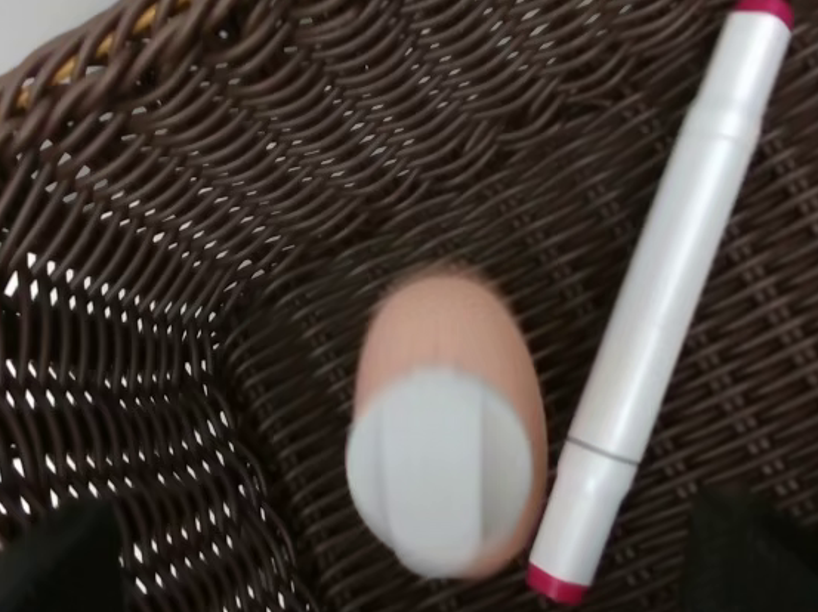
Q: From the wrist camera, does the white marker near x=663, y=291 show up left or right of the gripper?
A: right
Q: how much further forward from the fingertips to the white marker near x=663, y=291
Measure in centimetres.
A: Around 9.8 centimetres to go.
